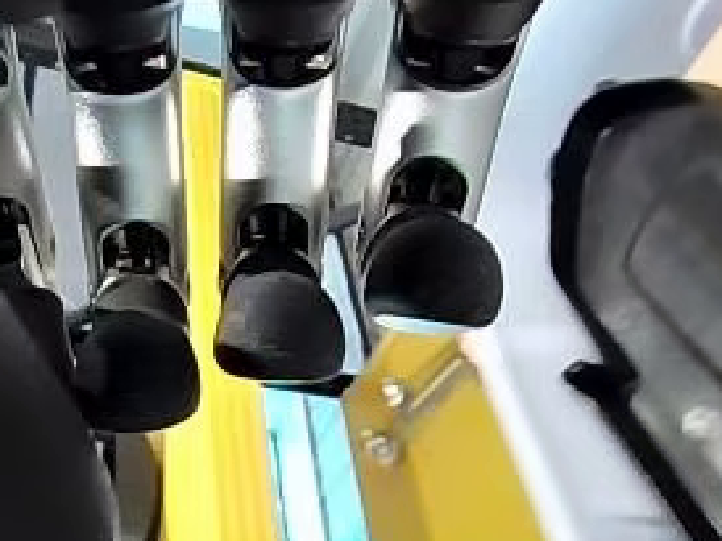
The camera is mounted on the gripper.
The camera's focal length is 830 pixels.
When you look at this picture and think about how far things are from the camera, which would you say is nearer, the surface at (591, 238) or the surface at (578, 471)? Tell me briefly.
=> Going with the surface at (578, 471).
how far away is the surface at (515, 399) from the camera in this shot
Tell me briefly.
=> Around 396mm.
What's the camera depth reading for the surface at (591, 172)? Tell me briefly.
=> It's 435mm away.
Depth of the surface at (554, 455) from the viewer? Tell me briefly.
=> I'd estimate 378mm.
